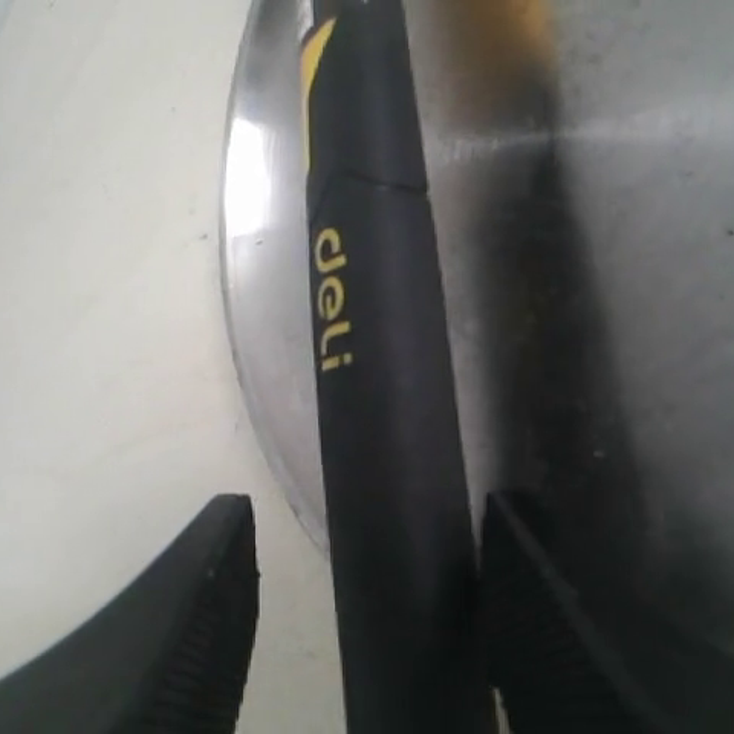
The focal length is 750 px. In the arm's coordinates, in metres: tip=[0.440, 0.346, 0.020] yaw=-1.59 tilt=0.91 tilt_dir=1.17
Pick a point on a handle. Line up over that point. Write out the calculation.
Handle: pixel (381, 383)
Where the gripper would land: (371, 550)
Offset right in the image ≈ 0.000 m
Offset up in the image ≈ 0.027 m
Image right, in the arm's axes = (cos(yaw), sin(yaw)) = (cos(-1.59), sin(-1.59)) = (-0.019, -1.000)
Image up, in the arm's axes = (-sin(yaw), cos(yaw)) = (1.000, -0.019)
Move = offset right * image right + offset up * image up = 0.000 * (-0.019, -1.000) + 0.027 * (1.000, -0.019) = (0.027, -0.001) m
New position = tip + move = (0.440, 0.346) + (0.027, -0.001) = (0.467, 0.345) m
Distance to move = sqrt(0.027^2 + (-0.001)^2) = 0.027 m
Lined up to begin with (within 0.02 m)? 0.027 >= 0.02, so no
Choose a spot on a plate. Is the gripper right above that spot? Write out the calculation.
Plate: pixel (638, 306)
Where the gripper would land: (371, 550)
Offset right in the image ≈ 0.020 m
Offset up in the image ≈ 0.039 m
Image right, in the arm's axes = (cos(yaw), sin(yaw)) = (cos(-1.59), sin(-1.59)) = (-0.019, -1.000)
Image up, in the arm's axes = (-sin(yaw), cos(yaw)) = (1.000, -0.019)
Move = offset right * image right + offset up * image up = 0.020 * (-0.019, -1.000) + 0.039 * (1.000, -0.019) = (0.039, -0.021) m
New position = tip + move = (0.440, 0.346) + (0.039, -0.021) = (0.479, 0.325) m
Distance to move = sqrt(0.039^2 + (-0.021)^2) = 0.044 m
Lined up (within 0.02 m)? 0.044 >= 0.02, so no
